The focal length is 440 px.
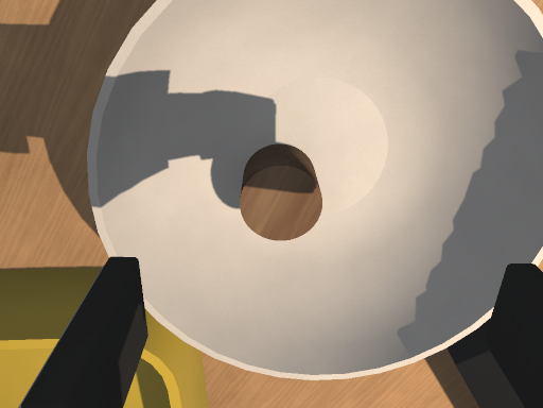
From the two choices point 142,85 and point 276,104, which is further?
point 276,104

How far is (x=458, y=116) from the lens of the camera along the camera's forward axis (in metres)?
0.177

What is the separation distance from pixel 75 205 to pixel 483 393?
0.722ft

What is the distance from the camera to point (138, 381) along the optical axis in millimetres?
258

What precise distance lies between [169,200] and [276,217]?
4.6 centimetres

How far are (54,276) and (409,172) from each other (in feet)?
0.597

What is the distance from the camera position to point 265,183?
17.3 centimetres

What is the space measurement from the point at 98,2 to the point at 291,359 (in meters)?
0.167

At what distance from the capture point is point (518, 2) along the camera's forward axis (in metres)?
0.123

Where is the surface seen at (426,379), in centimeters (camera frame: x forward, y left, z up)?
(26.4, -9.4, -10.6)

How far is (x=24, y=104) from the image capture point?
19.2 cm

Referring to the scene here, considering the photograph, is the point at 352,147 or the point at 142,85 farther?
the point at 352,147

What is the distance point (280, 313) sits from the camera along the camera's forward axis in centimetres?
20.1

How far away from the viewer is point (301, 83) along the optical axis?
0.186 m

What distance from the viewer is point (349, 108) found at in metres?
0.191

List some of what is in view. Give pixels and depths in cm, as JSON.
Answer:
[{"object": "bowl", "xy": [380, 147], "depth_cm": 19.8}, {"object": "cylinder", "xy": [280, 193], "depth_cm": 17.5}]

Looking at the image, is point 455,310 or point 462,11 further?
point 455,310

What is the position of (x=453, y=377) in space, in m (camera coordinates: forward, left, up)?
(0.264, -0.110, -0.105)
